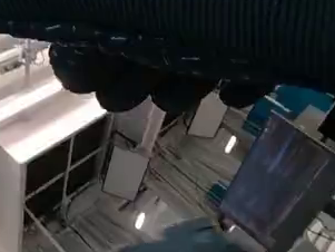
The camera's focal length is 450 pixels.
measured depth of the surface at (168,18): 7 centimeters
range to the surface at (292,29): 7 centimeters
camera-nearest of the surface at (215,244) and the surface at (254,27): the surface at (254,27)
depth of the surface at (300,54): 7 centimeters
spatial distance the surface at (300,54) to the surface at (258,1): 1 centimeter
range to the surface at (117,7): 7 centimeters
